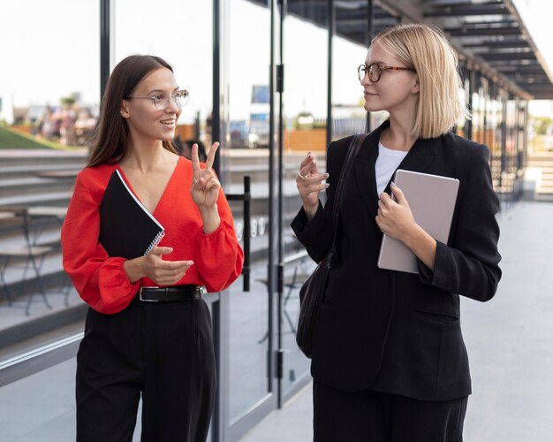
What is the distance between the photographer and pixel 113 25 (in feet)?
9.64

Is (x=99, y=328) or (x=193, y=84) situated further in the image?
(x=193, y=84)

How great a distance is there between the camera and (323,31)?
553 cm

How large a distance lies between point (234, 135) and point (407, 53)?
6.79 feet

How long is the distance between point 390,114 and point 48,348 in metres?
1.28

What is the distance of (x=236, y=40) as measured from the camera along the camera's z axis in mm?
4188

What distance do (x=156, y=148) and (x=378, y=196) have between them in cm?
63

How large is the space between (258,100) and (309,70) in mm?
892

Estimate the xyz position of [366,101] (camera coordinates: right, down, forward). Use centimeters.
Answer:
(22, -29, 214)

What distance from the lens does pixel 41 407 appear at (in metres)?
2.67

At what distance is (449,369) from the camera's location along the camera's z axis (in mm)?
2078

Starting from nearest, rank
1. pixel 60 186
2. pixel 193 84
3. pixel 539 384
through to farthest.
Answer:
pixel 60 186, pixel 193 84, pixel 539 384

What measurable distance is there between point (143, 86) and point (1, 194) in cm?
65

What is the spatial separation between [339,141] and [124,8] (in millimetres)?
1204

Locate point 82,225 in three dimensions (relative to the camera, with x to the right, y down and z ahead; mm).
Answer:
(-483, 12, 2186)

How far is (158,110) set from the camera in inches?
88.4

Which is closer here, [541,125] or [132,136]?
[132,136]

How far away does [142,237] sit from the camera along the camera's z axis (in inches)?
84.7

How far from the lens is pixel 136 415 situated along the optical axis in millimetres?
2273

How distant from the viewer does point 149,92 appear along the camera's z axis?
226 cm

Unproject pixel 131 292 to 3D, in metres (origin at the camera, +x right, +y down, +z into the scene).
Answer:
(-0.36, 0.17, 2.15)

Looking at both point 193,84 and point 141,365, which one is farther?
point 193,84

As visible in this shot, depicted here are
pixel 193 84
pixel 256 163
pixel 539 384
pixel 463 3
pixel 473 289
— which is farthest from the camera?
pixel 463 3
